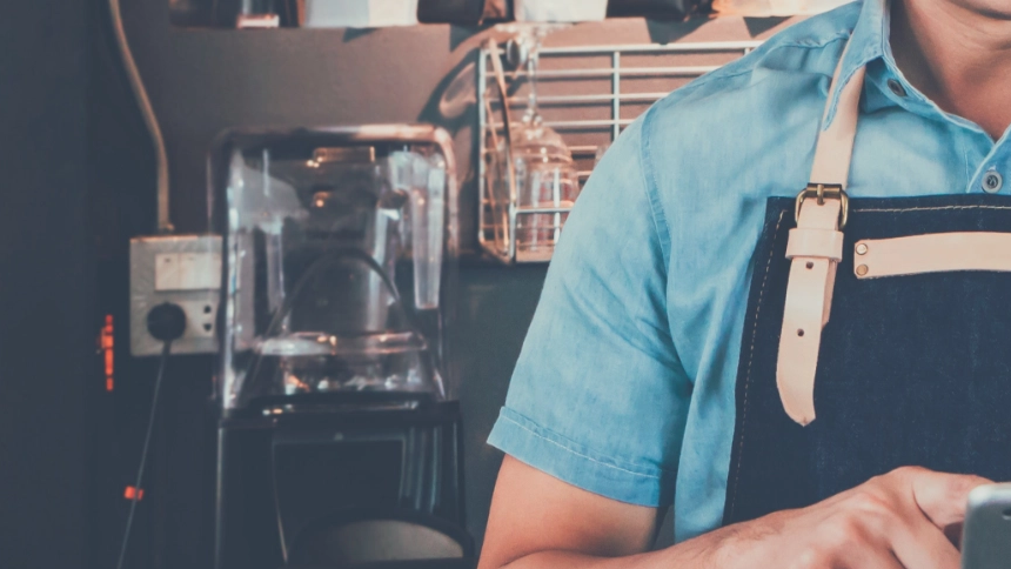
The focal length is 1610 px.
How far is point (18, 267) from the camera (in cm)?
125.0
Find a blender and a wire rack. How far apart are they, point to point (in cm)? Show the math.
Blender: pixel (323, 355), depth: about 132.2 cm
Wire rack: pixel (573, 112), depth: about 144.9 cm
Offset across the image: about 30.4 cm
Depth offset = 144.9 - 132.2 = 12.7 cm
Total distance = sqrt(offset across the image^2 + depth offset^2) = sqrt(30.4^2 + 12.7^2) = 32.9 cm
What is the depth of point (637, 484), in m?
0.879
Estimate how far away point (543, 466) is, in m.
0.874
